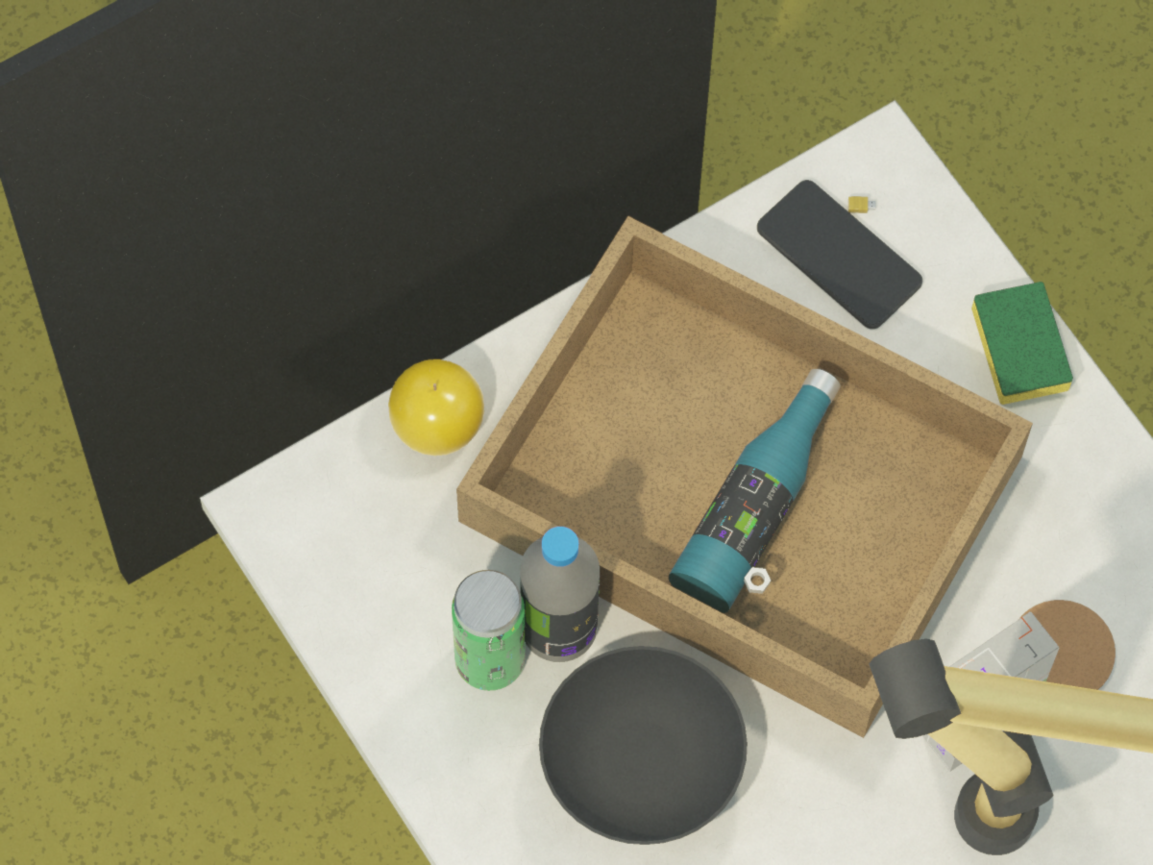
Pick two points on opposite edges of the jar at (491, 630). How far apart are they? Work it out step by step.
True span ≈ 5.9 cm
Edge pixels: (453, 630), (524, 630)
Span in pixels = 524 − 453 = 71 px
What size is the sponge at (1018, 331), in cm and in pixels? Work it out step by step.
True span ≈ 10.4 cm
Edge pixels: (1005, 288), (1038, 396)
Span in pixels = √((1038 − 1005)² + (396 − 288)²) = 113 px
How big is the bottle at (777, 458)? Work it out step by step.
True span ≈ 23.6 cm
Edge pixels: (695, 598), (828, 373)
Span in pixels = √((828 − 695)² + (598 − 373)²) = 261 px
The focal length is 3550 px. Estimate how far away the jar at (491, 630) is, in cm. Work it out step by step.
Depth = focal length × true span ÷ span in pixels = 3550 × 5.9 ÷ 71 = 295.0 cm
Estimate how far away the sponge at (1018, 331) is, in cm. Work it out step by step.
Depth = focal length × true span ÷ span in pixels = 3550 × 10.4 ÷ 113 = 326.7 cm
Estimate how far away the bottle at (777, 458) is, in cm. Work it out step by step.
Depth = focal length × true span ÷ span in pixels = 3550 × 23.6 ÷ 261 = 321.0 cm
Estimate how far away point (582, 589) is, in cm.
292.1
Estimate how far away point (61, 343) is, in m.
3.395
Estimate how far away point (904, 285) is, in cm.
318.4
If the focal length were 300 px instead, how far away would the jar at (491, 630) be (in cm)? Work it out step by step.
Depth = focal length × true span ÷ span in pixels = 300 × 5.9 ÷ 71 = 24.9 cm
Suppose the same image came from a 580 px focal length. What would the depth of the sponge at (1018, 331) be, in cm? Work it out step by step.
Depth = focal length × true span ÷ span in pixels = 580 × 10.4 ÷ 113 = 53.4 cm
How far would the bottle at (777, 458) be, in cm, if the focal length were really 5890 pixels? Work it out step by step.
Depth = focal length × true span ÷ span in pixels = 5890 × 23.6 ÷ 261 = 532.6 cm
